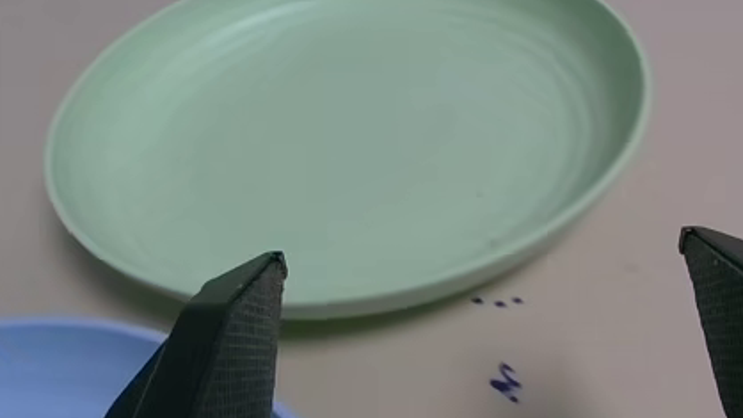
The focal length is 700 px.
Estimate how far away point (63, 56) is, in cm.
30.9
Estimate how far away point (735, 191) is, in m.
0.211
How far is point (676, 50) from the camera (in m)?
0.272
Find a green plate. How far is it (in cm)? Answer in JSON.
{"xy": [391, 116], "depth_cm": 24.5}
